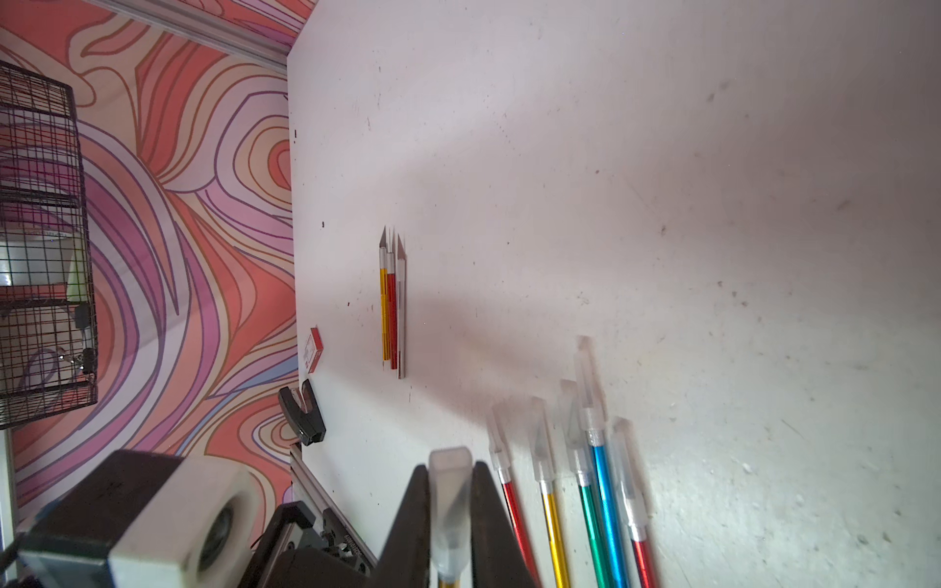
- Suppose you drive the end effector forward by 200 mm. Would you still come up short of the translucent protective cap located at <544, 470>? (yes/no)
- No.
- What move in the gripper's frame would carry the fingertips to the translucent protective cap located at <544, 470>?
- Right by 56 mm; down by 102 mm; forward by 80 mm.
